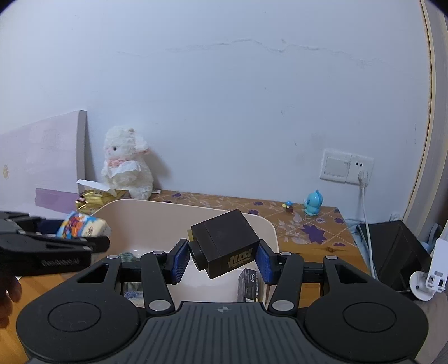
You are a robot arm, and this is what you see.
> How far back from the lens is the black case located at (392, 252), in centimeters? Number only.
43.3
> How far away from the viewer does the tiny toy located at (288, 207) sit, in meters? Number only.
0.559
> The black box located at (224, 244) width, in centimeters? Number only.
4.2
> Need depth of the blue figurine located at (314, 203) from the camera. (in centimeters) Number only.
52.9
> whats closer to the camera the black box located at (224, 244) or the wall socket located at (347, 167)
black box
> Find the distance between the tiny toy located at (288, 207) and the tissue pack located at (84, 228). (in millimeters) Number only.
494
